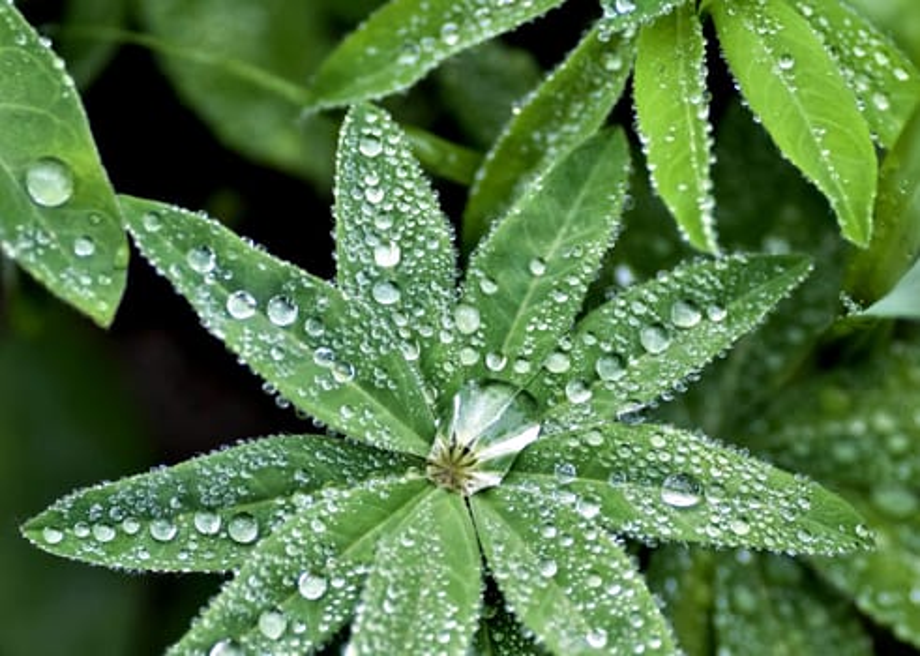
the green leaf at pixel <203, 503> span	38 millimetres
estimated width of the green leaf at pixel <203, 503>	11 millimetres
